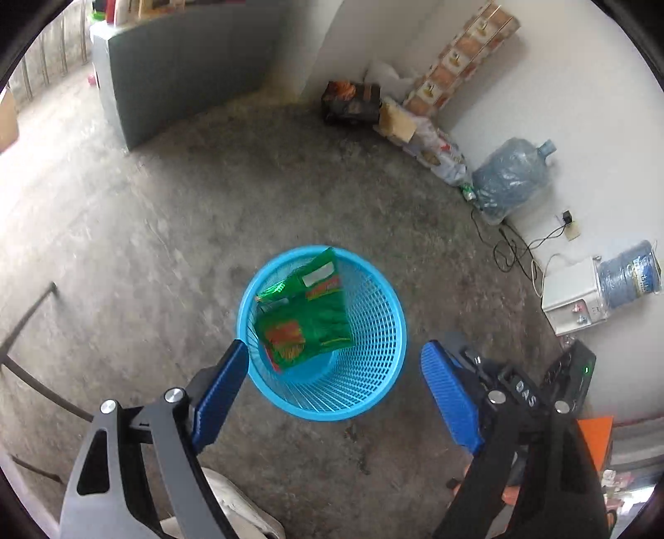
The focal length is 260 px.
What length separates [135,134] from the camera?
46.8 cm

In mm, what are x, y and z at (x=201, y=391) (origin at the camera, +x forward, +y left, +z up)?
(73, 45, -38)

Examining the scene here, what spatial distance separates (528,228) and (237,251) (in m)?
1.37

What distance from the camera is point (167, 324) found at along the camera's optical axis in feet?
1.43

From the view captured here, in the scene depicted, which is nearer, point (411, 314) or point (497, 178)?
point (411, 314)

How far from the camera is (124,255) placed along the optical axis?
43.4cm

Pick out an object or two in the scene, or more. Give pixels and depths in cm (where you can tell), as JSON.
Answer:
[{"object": "grey cabinet", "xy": [174, 71]}, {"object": "green chip bag", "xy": [307, 319], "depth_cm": 43.7}, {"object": "blue mesh trash basket", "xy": [374, 332]}, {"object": "water jug", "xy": [511, 178]}, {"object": "white appliance", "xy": [573, 294]}]

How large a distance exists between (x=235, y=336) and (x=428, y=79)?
1130 mm

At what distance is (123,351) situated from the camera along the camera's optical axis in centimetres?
38.0

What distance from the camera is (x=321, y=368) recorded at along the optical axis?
1.610ft

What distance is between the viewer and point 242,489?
373 mm

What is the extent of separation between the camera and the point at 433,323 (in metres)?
0.67

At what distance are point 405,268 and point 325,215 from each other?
0.858ft

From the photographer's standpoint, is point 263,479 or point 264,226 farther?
point 264,226

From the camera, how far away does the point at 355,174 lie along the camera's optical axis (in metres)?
0.74

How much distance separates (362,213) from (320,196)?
0.422ft

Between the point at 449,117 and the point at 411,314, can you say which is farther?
the point at 449,117

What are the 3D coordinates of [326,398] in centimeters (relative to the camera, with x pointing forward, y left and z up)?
(39.0, 0.8, -19.6)
